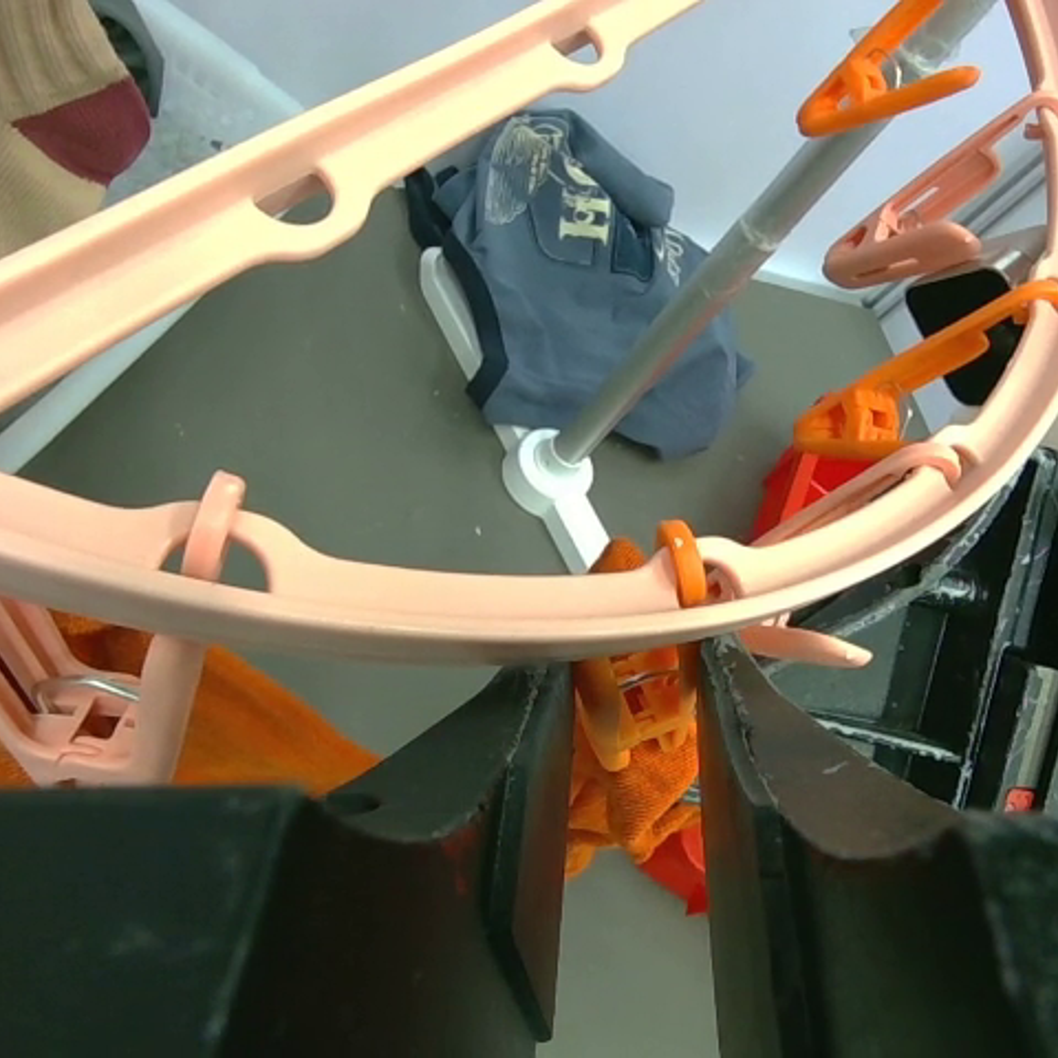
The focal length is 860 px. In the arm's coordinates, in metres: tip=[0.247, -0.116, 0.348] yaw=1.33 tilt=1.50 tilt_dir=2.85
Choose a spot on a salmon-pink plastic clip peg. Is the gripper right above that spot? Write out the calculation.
Salmon-pink plastic clip peg: pixel (16, 662)
Where the gripper would land: (633, 641)
Offset right in the picture ≈ -0.088 m
Offset up in the picture ≈ -0.011 m
Picture right, in the arm's axes = (cos(yaw), sin(yaw)) = (cos(1.33), sin(1.33)) = (0.238, 0.971)
Picture up, in the arm's axes = (-sin(yaw), cos(yaw)) = (-0.971, 0.238)
Move = offset right × picture right + offset up × picture up = -0.088 × (0.238, 0.971) + (-0.011) × (-0.971, 0.238) = (-0.010, -0.088) m
New position = tip + move = (0.247, -0.116) + (-0.010, -0.088) = (0.237, -0.204) m
Length of the move = √((-0.010)² + (-0.088)²) = 0.089 m
Lined up (within 0.02 m)? 0.089 ≥ 0.02, so no
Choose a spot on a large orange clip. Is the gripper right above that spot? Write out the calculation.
Large orange clip: pixel (854, 424)
Where the gripper would land: (633, 641)
Offset right in the picture ≈ 0.063 m
Offset up in the picture ≈ 0.077 m
Picture right, in the arm's axes = (cos(yaw), sin(yaw)) = (cos(1.33), sin(1.33)) = (0.238, 0.971)
Picture up, in the arm's axes = (-sin(yaw), cos(yaw)) = (-0.971, 0.238)
Move = offset right × picture right + offset up × picture up = 0.063 × (0.238, 0.971) + 0.077 × (-0.971, 0.238) = (-0.060, 0.079) m
New position = tip + move = (0.247, -0.116) + (-0.060, 0.079) = (0.187, -0.037) m
Length of the move = √((-0.060)² + 0.079²) = 0.099 m
Lined up (within 0.02 m)? 0.099 ≥ 0.02, so no
